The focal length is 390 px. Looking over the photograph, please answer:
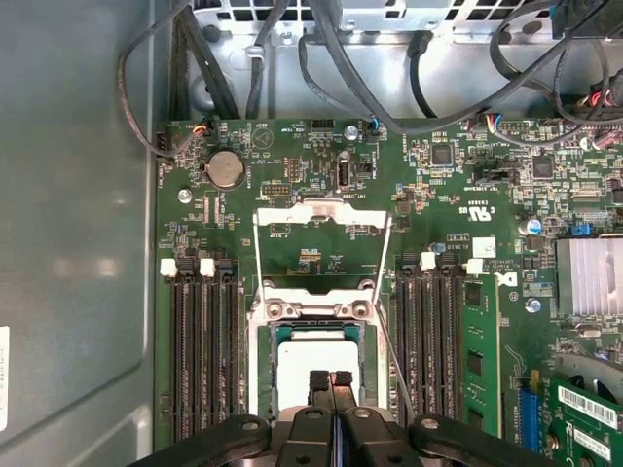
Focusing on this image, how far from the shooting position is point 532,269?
0.215 meters

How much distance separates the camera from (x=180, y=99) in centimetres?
23.5

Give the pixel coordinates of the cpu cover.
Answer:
[320, 211]

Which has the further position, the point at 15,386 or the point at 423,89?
the point at 423,89

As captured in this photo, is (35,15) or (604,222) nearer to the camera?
(35,15)

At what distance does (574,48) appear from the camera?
228 millimetres

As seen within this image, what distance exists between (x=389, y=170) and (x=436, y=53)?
85 millimetres

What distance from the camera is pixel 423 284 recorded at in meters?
0.212

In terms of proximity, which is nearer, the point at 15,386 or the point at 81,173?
the point at 15,386

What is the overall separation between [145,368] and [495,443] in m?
0.174

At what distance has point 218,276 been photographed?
210mm

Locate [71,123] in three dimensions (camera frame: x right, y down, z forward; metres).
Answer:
(-0.090, -0.044, 0.145)

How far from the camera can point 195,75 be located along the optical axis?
238 mm

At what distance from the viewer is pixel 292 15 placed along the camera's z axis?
22.3 cm

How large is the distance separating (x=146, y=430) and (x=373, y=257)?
6.13 inches

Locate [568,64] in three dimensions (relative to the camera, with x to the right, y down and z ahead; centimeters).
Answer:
(15.5, -10.4, 22.8)

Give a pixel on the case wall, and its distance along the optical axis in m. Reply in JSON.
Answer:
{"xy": [79, 242], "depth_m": 0.150}

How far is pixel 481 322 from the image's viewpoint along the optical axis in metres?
0.191

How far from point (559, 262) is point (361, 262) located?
0.361 ft
